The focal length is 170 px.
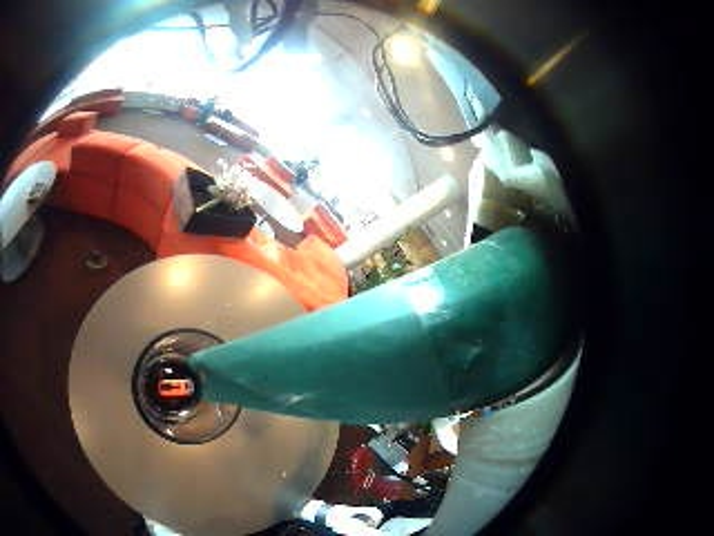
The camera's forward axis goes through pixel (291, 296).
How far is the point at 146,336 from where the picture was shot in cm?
29.8

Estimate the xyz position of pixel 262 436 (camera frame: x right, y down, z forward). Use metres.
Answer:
(-0.076, 0.381, 0.369)

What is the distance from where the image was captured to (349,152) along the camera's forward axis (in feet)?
13.013

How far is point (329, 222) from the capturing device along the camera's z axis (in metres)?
3.334

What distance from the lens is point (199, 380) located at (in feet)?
0.867

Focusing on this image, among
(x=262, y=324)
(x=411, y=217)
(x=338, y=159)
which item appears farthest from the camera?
(x=338, y=159)

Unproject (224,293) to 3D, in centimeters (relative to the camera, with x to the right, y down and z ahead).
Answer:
(-20.8, -1.2, 51.0)

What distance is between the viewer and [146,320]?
12.27 inches

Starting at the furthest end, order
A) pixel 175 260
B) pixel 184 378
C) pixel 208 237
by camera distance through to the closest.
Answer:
pixel 208 237 → pixel 175 260 → pixel 184 378

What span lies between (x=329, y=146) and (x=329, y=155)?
29.9cm

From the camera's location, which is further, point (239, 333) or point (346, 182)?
point (346, 182)

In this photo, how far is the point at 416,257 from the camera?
15.617 ft

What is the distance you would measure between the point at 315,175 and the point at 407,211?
352.4cm

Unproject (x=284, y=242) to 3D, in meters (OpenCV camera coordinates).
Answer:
(-0.106, -1.091, 3.202)

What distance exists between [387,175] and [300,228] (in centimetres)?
466.5

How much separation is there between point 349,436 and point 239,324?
195.8cm

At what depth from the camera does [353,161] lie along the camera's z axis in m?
4.119

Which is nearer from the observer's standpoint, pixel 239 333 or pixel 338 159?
pixel 239 333

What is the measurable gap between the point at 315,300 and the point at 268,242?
0.629 meters

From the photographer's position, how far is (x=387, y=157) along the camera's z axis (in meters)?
3.663

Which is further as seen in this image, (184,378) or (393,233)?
(393,233)

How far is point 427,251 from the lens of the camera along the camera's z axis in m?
4.816

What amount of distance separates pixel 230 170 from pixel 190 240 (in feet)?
1.559
